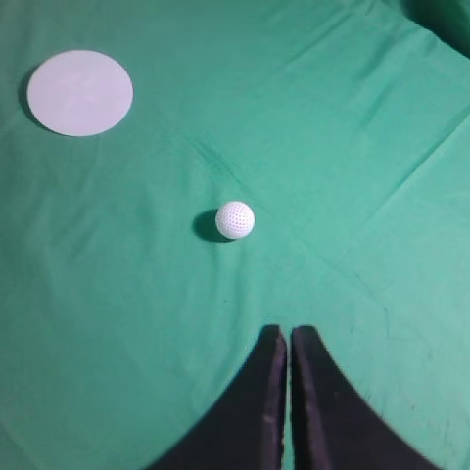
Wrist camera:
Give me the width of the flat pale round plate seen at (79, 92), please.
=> 12.9 centimeters
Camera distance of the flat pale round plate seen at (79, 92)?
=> 60.9 centimeters
